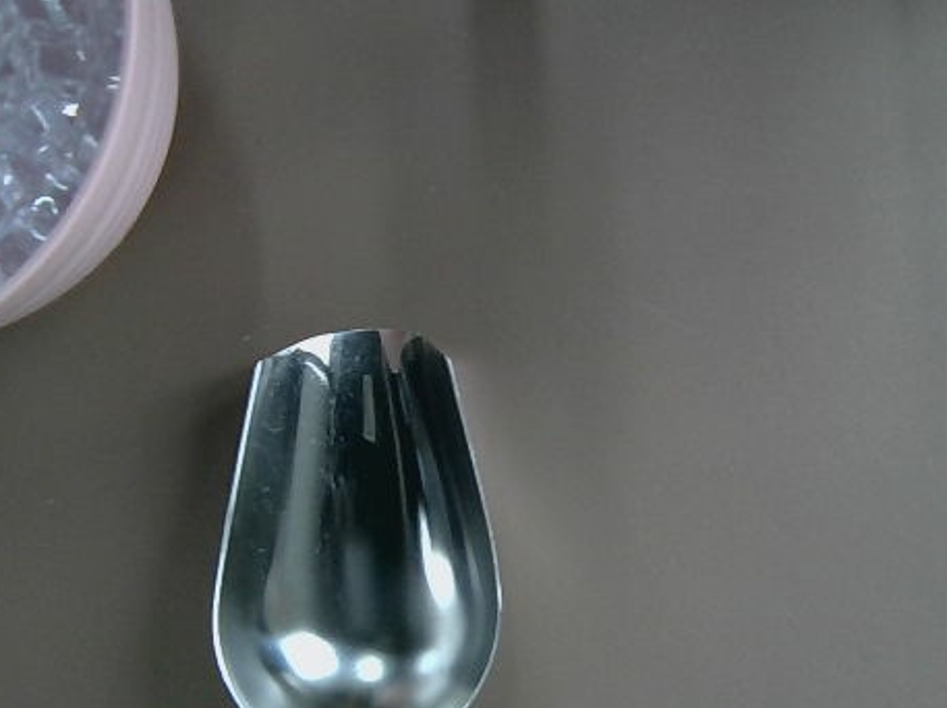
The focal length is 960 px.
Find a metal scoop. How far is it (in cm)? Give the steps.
Pixel: (357, 605)
Endpoints: (214, 628), (496, 628)
Size in pixels = 496 - 214 = 282 px
Real size ~ 9.4 cm
Distance = focal length * real size / size in pixels = 960 * 9.4 / 282 = 32.0 cm
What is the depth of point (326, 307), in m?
0.353
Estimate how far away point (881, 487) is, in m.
0.340
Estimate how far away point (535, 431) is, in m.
0.349
